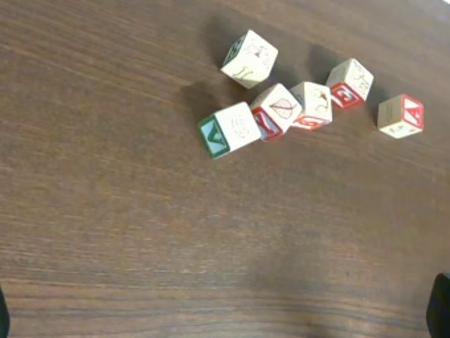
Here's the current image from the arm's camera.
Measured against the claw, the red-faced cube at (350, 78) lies right.
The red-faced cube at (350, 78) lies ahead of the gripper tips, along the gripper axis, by 30.5 cm.
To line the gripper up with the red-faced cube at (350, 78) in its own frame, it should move 11.7 cm right and 4.2 cm down.
